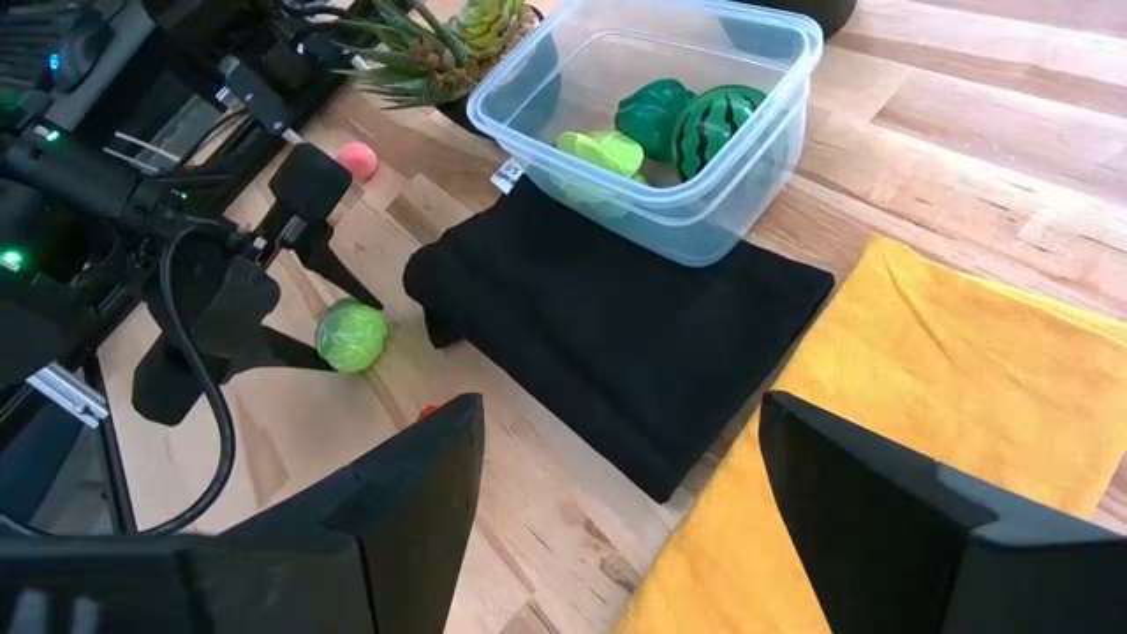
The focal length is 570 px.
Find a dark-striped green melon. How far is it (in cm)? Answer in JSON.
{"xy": [710, 122], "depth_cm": 29.2}
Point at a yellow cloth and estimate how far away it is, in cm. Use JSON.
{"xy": [953, 360], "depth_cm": 24.5}
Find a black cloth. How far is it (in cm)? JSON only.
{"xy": [640, 340], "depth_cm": 31.2}
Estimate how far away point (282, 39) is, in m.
0.582
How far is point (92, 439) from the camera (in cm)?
53.1
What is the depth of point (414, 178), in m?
0.488
